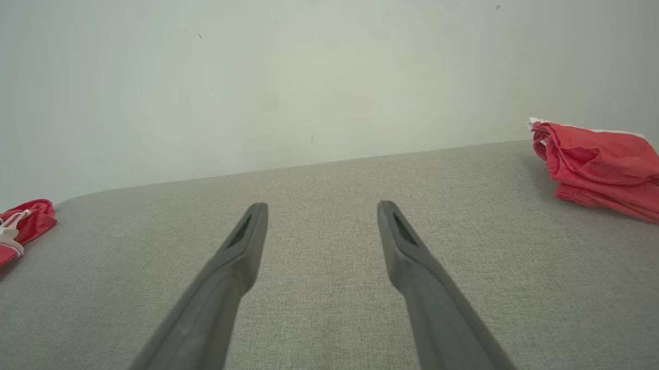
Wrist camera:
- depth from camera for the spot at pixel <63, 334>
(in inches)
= 9.4
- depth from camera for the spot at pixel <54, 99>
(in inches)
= 26.6
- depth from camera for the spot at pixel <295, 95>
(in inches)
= 24.2
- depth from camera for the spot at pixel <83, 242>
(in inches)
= 14.5
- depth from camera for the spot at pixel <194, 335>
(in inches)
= 2.3
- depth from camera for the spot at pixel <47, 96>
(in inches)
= 26.6
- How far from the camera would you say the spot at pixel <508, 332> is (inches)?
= 7.1
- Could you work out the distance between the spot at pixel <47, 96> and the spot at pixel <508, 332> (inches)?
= 40.1
